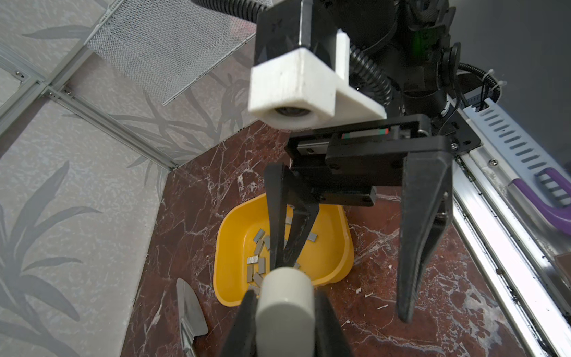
(1) The point at <74, 125> vs the point at <513, 260>, which is nearer the lens?
Solution: the point at <513, 260>
(2) The point at <251, 152> is how far from the camera? No need to be exact.
Solution: ~62 centimetres
(3) distance camera the point at <386, 166>
No need to be exact.
Solution: ~14 centimetres
(4) Compute the norm of the vector from the point at <386, 166> to the point at <74, 125>. No need to be exact.
Solution: ~84 centimetres
